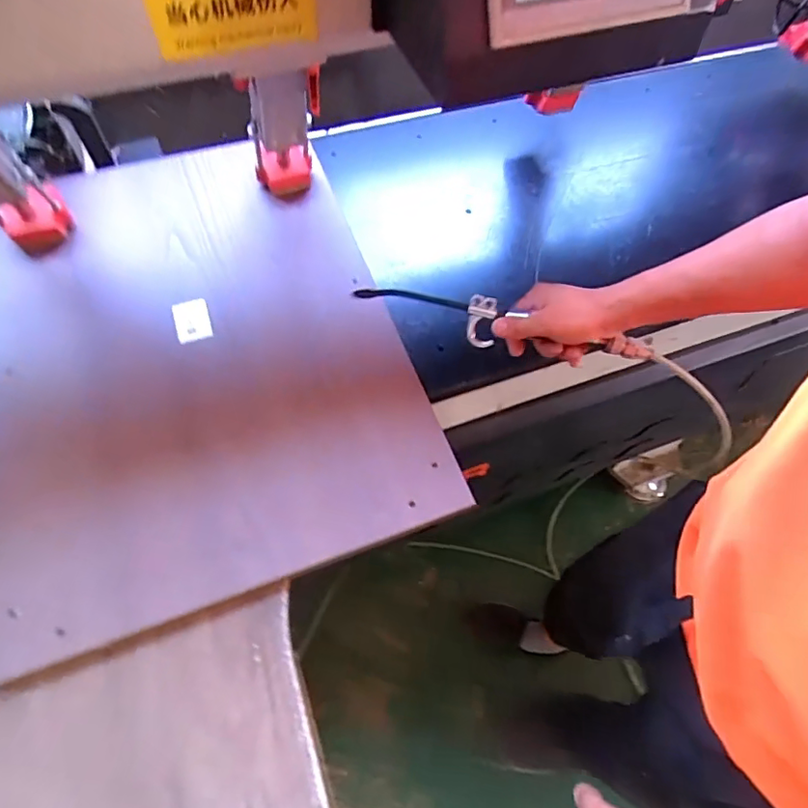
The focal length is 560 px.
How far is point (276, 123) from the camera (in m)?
0.718
